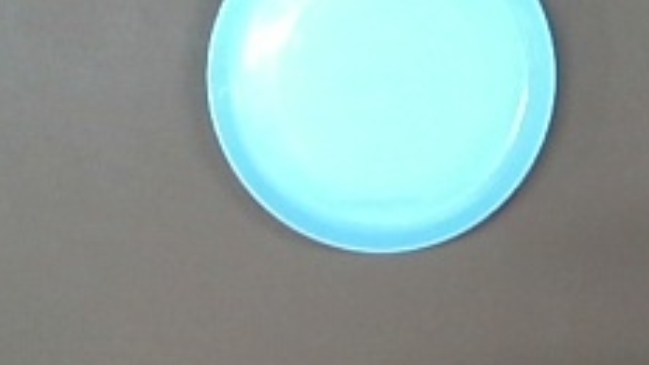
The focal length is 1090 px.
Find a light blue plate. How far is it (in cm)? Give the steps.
Location: (383, 54)
Edges: (209, 77), (554, 77)
Apparent size = 554 − 209 = 345 px
Physical size ≈ 18.6 cm
Distance from the camera = focal length × physical size ÷ apparent size = 1090 × 18.6 ÷ 345 = 58.8 cm
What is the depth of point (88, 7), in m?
0.595
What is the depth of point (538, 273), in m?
0.620
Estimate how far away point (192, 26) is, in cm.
59.7
